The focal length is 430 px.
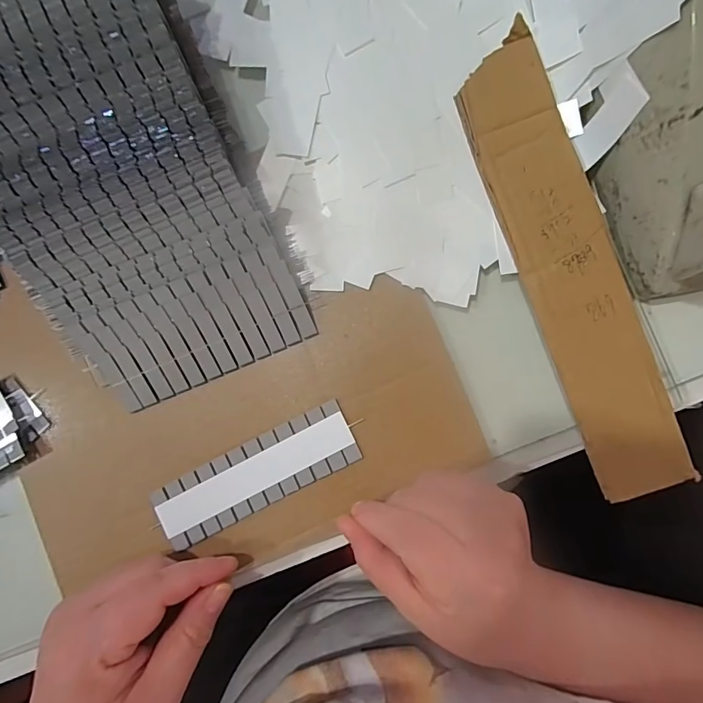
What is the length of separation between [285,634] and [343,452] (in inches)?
8.89

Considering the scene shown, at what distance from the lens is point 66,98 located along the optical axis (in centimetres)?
21.8

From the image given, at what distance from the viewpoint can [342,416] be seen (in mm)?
260

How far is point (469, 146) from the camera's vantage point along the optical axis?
10.31 inches

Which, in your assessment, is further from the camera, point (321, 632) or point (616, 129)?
point (321, 632)

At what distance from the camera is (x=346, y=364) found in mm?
264

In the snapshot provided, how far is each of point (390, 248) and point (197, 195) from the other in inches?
4.48

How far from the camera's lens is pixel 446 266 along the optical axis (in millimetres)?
265

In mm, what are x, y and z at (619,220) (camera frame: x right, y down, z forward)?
(160, -78, 256)

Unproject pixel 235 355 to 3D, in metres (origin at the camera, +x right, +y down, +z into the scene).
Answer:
(-0.071, 0.003, 0.261)

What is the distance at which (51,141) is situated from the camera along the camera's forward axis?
0.717 feet

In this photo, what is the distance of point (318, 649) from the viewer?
0.320 m

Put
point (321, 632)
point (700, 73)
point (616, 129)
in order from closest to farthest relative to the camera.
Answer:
point (700, 73) → point (616, 129) → point (321, 632)

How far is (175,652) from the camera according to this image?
21.4 cm

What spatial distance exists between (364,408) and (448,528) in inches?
3.40

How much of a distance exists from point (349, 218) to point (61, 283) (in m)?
0.166

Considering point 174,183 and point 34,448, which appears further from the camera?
point 34,448

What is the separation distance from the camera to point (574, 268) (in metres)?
0.250

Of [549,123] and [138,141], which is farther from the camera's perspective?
[549,123]

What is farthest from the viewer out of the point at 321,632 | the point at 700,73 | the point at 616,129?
the point at 321,632

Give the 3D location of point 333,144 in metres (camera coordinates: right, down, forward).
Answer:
(-0.011, -0.128, 0.264)

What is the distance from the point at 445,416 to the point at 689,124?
0.630 ft

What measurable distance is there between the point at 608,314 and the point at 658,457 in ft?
0.287
